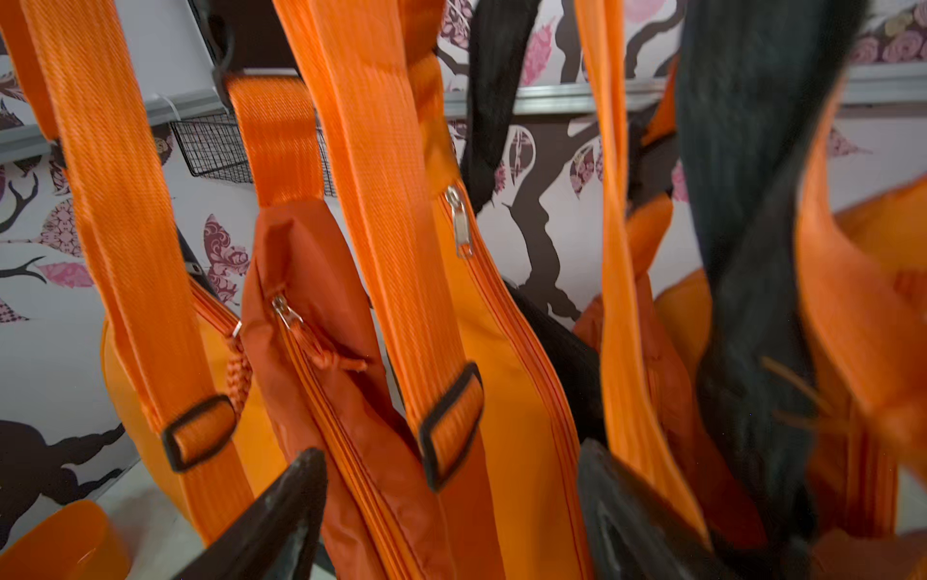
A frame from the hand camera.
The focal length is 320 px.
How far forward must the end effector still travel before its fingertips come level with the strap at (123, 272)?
5.0 centimetres
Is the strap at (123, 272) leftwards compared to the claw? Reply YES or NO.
YES
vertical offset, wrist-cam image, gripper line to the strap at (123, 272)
Up: 3.3 centimetres
